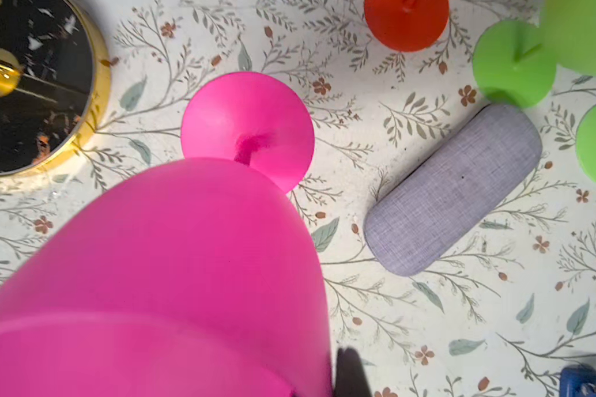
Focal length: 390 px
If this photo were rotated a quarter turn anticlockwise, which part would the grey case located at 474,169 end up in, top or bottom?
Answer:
top
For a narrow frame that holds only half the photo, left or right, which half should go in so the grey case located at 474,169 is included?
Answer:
right
